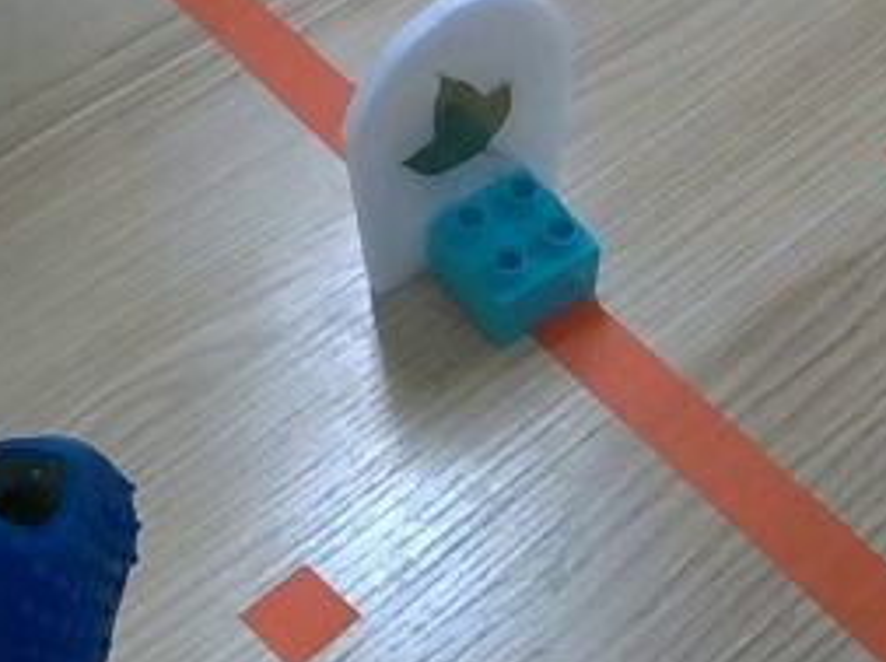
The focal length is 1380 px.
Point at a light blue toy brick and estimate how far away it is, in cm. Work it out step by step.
Position in the image: (509, 253)
Edges: (479, 193), (550, 314)
Size in pixels = √((550 - 479)² + (314 - 193)²) = 140 px
Physical size ≈ 3.6 cm
Depth = focal length · physical size / size in pixels = 1380 · 3.6 / 140 = 35.5 cm
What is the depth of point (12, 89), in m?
0.415
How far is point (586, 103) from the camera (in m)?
0.401
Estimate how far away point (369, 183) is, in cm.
32.3
